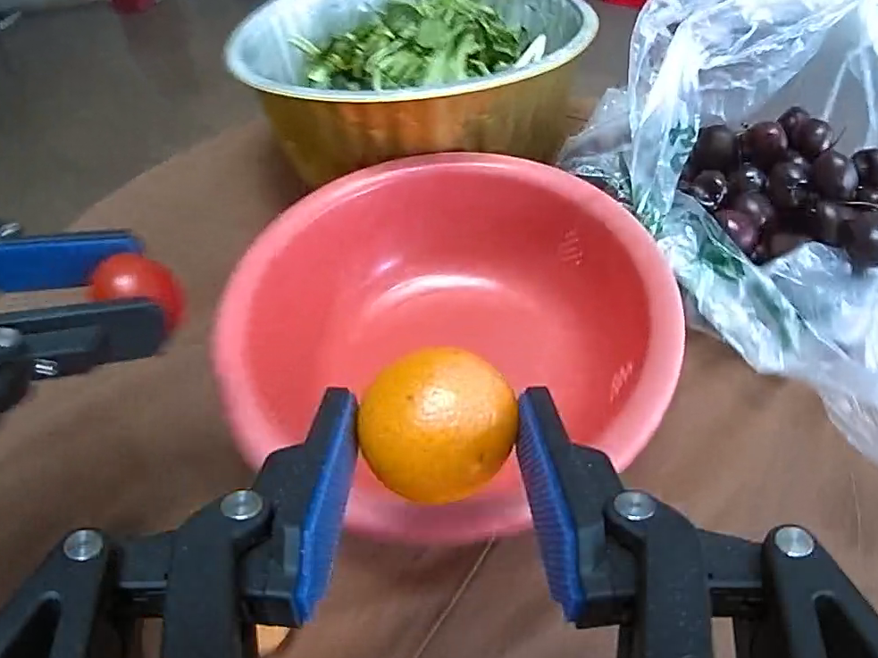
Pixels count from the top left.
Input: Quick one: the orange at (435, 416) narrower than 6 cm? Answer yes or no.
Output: yes
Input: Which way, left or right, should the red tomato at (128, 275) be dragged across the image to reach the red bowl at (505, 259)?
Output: right
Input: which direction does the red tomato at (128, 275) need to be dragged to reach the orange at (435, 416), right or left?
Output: right
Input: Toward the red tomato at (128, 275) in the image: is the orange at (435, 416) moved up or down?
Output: up
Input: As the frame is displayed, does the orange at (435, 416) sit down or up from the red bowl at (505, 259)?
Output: down
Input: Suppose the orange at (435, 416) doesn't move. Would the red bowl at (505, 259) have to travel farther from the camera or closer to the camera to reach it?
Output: closer
